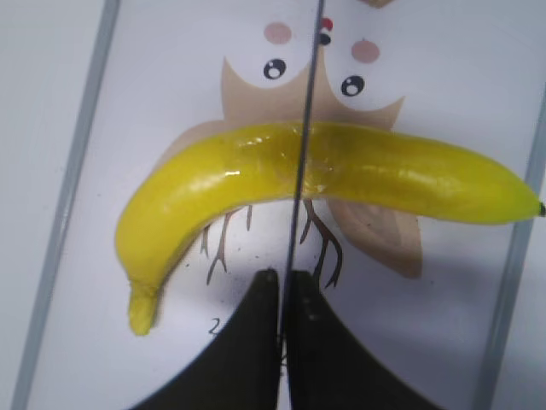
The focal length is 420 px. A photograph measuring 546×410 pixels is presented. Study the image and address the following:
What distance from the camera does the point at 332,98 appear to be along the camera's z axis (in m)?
0.200

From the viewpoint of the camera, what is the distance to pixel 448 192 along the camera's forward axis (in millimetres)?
170

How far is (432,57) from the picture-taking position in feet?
0.645

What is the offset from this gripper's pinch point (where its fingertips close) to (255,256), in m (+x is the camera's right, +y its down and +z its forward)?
(-0.012, -0.001, 0.085)

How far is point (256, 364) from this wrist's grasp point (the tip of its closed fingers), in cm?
4.7

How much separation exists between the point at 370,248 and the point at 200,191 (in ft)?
0.280

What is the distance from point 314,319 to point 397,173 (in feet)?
0.320

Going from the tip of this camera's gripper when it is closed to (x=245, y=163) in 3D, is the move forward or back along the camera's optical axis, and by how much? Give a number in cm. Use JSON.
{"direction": "forward", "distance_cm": 5.6}

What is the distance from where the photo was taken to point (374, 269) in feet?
0.659

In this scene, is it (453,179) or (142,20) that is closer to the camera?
(453,179)

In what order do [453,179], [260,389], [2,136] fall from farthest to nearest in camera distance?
[2,136], [453,179], [260,389]

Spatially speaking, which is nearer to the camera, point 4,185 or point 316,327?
point 316,327

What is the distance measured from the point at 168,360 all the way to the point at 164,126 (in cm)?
11.7

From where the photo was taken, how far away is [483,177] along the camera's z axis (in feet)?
0.559

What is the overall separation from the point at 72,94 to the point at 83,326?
118mm

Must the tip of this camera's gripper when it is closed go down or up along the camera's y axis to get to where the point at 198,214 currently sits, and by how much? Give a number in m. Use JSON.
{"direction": "up", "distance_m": 0.023}

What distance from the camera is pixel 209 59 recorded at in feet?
0.670

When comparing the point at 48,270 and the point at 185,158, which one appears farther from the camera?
the point at 48,270

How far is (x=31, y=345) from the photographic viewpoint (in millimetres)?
217

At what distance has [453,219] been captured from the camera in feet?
0.567

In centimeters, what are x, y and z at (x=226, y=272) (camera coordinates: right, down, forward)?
(-2.4, 3.9, 20.7)

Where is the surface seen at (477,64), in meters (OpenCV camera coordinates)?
(0.093, -0.059, 0.195)

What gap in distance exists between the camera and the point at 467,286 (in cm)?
19.8

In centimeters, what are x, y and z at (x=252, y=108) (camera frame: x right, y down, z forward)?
(-1.1, -4.1, 20.3)

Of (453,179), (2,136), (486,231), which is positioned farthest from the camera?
(2,136)

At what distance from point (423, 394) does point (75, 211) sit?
193 millimetres

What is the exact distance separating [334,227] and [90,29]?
157mm
